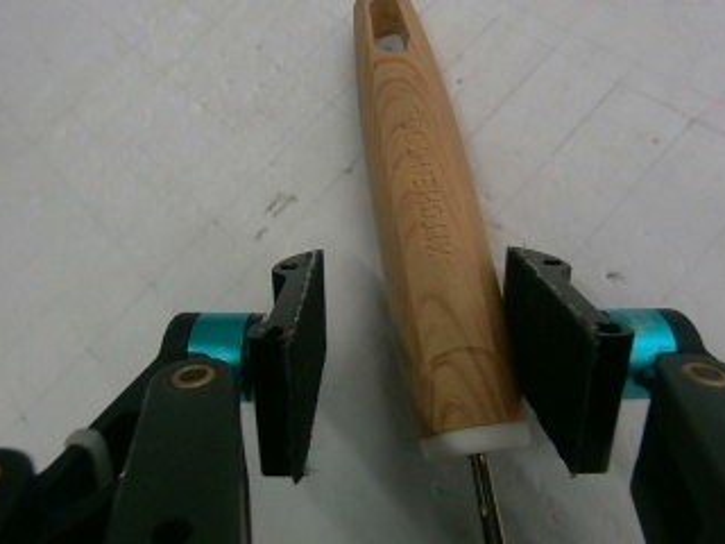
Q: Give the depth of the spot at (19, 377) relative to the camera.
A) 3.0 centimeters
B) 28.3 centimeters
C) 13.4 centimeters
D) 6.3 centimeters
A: C
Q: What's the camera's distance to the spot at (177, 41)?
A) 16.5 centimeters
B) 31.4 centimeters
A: A
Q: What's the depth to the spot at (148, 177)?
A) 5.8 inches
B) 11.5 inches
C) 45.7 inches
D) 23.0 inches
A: A
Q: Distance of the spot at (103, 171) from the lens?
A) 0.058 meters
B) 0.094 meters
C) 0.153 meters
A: C
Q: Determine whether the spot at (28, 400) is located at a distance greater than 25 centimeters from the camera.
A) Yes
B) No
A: B
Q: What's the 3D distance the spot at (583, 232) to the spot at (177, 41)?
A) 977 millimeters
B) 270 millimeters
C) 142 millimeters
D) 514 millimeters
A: C
